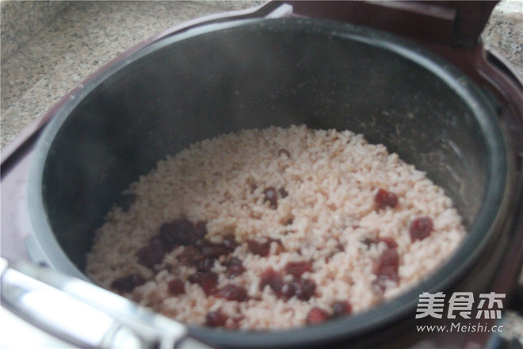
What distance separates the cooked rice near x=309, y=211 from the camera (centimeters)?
40.8 cm
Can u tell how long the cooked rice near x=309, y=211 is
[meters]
0.194 m
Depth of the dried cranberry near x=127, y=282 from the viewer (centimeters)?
37.9 cm
